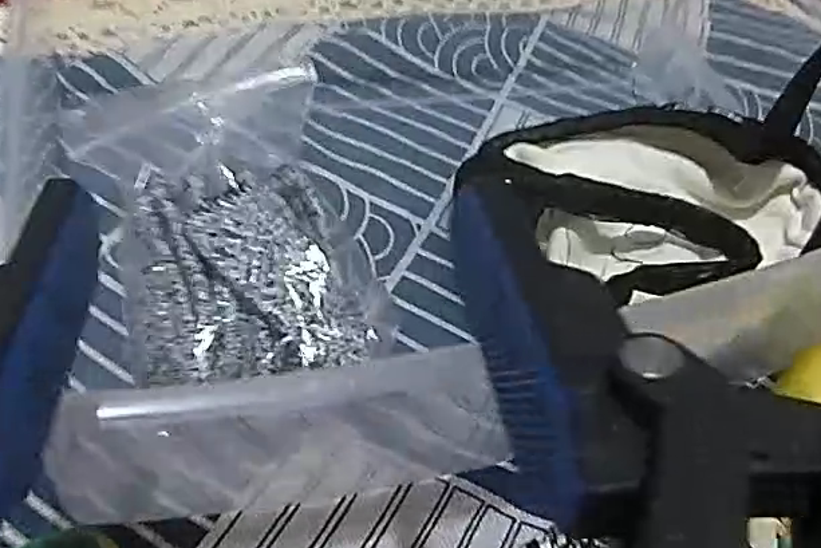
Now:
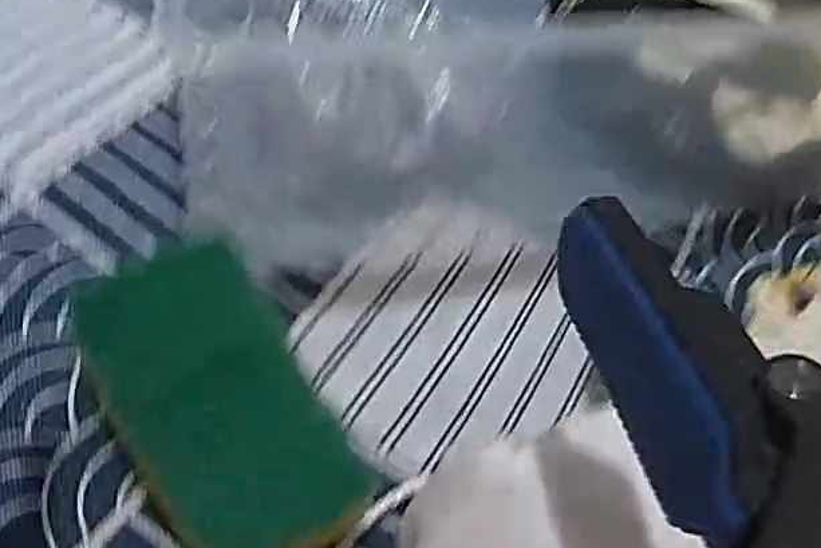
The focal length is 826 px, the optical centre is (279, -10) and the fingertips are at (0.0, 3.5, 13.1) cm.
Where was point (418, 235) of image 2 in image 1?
[301, 479]
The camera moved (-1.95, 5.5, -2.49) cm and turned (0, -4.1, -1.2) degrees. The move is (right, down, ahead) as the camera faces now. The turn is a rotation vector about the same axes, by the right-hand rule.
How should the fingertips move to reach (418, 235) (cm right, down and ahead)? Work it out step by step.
Same point in image 1: (301, 479)
Lens distortion: too large to triangulate
Depth ≈ 18.1 cm
Right of the camera ≈ 3.2 cm
Down from the camera ≈ 5.6 cm
From the fingertips = (right, down, depth) − fingertips = (3.2, 5.6, 18.1) − (0.0, 3.5, 13.1) = (3.2, 2.1, 5.0) cm
Is that point where the fingertips would close? no
